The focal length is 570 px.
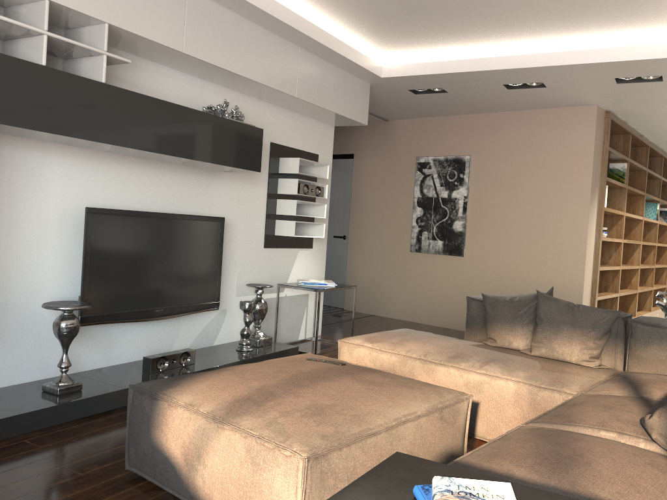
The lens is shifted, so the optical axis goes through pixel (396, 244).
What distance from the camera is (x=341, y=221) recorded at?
7.81 meters

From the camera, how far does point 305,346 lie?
16.9ft

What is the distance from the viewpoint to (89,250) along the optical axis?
3.32 m

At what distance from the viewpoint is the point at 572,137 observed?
19.3 ft

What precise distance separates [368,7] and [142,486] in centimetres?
335

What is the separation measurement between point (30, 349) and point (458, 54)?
154 inches

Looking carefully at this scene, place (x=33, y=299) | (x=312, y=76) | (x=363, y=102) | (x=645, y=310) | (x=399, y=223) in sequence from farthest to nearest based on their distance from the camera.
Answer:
(x=645, y=310) → (x=399, y=223) → (x=363, y=102) → (x=312, y=76) → (x=33, y=299)

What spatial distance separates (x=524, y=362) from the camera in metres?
3.14

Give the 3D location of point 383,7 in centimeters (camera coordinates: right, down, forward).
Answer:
(-9, -170, 411)

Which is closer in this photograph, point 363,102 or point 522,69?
point 522,69

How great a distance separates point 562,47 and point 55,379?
13.9ft

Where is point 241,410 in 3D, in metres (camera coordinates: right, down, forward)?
(-0.57, 0.61, 2.09)

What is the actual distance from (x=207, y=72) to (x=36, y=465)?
2.63 m

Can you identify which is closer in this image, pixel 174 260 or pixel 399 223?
pixel 174 260

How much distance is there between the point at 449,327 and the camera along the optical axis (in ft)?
22.0

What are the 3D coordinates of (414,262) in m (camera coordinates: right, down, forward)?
(0.22, 0.22, 7.03)

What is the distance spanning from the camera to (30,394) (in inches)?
118

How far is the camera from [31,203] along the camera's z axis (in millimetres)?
3149

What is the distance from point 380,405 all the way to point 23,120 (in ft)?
7.05

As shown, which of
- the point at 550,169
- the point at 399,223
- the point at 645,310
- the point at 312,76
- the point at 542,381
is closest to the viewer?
the point at 542,381

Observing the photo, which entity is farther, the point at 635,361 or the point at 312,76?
the point at 312,76

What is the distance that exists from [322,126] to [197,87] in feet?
5.22

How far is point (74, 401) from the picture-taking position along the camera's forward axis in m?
2.94
